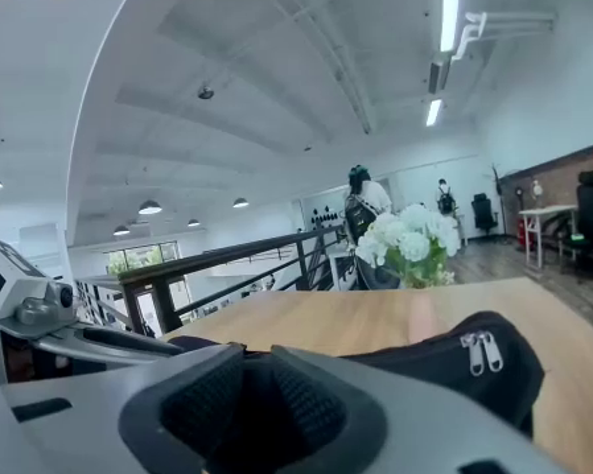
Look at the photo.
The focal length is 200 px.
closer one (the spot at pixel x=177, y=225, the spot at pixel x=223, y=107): the spot at pixel x=223, y=107
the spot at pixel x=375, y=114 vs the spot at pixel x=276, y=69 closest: the spot at pixel x=276, y=69
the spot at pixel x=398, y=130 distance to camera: 4.93 m
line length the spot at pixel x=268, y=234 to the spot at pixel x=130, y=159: 4.18 m
